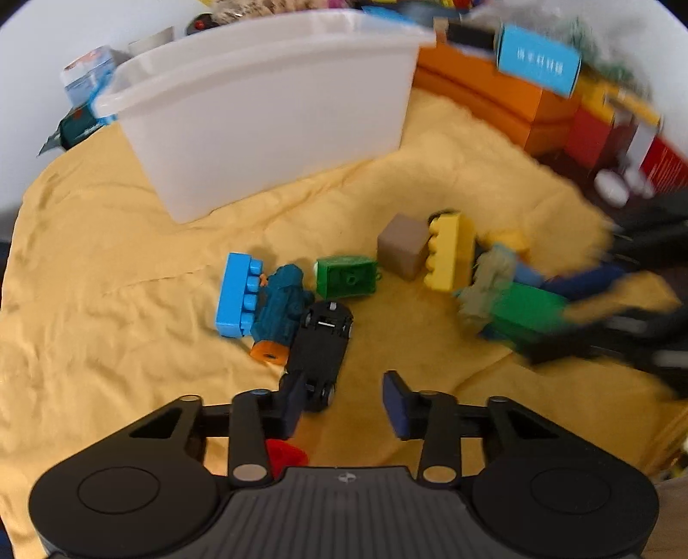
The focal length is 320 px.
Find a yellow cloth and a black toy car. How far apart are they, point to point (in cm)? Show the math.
Yellow cloth: pixel (111, 290), depth ≈ 21.0 cm
Black toy car: pixel (323, 333), depth ≈ 18.2 cm
Offset in the image plane ≈ 17.8 cm
Depth offset = 21.0 − 18.2 = 2.8 cm
Total distance = √(offset in the image plane² + depth offset²) = √(17.8² + 2.8²) = 18.0 cm
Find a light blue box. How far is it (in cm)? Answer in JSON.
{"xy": [533, 66], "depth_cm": 24.1}
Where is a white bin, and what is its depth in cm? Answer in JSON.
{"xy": [225, 113], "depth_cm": 18.8}
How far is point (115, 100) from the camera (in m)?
0.130
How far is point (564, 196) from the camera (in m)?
0.263
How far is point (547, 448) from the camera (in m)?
0.061
